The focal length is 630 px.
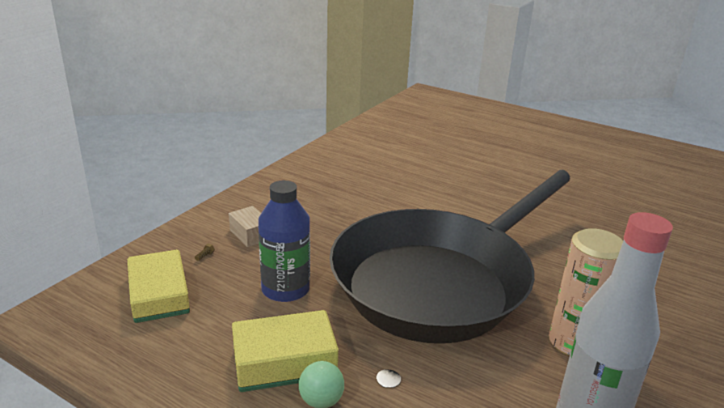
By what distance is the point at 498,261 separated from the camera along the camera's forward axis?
79.0 centimetres

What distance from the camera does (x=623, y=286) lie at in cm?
47.5

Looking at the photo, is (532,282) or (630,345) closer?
(630,345)

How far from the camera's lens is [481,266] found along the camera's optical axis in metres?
0.80

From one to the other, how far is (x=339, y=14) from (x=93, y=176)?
125.8 cm

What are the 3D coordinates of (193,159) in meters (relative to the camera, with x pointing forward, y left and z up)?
(2.861, 0.771, 0.202)

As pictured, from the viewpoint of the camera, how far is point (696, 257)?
0.85 metres

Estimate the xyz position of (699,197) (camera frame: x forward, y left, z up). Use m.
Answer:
(1.002, -0.541, 0.010)

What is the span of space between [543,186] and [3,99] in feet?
4.63

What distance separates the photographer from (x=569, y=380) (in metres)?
0.53

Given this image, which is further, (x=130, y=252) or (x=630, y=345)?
(x=130, y=252)

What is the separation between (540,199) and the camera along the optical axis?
856 millimetres

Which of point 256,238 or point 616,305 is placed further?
point 256,238

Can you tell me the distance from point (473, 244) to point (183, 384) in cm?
40.2

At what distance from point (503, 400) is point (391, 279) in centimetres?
21.3

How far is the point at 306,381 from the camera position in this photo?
1.883ft

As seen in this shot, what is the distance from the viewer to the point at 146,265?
731 millimetres

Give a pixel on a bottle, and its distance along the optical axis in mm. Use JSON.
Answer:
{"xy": [619, 324], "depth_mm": 479}

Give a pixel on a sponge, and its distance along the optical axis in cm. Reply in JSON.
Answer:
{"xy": [281, 348], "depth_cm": 60.7}

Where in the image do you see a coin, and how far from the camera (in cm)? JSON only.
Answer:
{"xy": [389, 378], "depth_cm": 62.7}

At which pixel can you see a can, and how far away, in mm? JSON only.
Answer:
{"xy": [582, 282], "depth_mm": 620}
